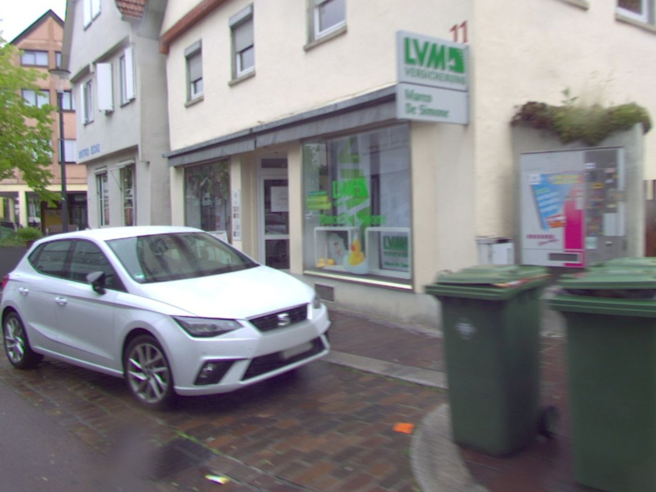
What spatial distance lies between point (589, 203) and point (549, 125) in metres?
0.95

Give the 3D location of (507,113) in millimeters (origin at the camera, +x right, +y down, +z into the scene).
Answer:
(2044, -1460, 6112)

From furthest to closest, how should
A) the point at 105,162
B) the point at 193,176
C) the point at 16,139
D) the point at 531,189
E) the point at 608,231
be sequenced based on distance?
the point at 105,162, the point at 16,139, the point at 193,176, the point at 531,189, the point at 608,231

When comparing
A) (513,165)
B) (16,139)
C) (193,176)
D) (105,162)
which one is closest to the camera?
(513,165)

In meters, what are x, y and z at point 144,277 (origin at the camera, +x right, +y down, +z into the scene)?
(-1.60, 0.26, 5.00)

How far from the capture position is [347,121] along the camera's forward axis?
7.49 m

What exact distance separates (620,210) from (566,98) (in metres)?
1.95

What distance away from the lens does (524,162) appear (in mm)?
5792

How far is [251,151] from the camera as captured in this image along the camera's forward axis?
10080 mm

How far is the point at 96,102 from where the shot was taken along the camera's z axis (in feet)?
60.1

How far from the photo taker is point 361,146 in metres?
8.50

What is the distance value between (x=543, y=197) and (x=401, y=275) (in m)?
2.34

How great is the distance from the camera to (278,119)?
9.64 m

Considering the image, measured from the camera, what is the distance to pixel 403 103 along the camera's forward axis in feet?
18.0

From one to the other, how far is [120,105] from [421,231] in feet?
41.0

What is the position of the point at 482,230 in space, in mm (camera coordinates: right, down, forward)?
(1698, -167, 5982)

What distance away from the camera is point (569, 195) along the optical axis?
560 centimetres

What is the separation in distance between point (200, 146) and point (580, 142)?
831 centimetres

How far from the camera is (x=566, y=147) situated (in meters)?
5.83

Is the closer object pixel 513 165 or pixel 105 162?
pixel 513 165

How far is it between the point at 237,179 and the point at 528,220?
659 cm

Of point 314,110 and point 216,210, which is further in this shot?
point 216,210

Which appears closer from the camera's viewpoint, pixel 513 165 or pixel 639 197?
pixel 639 197
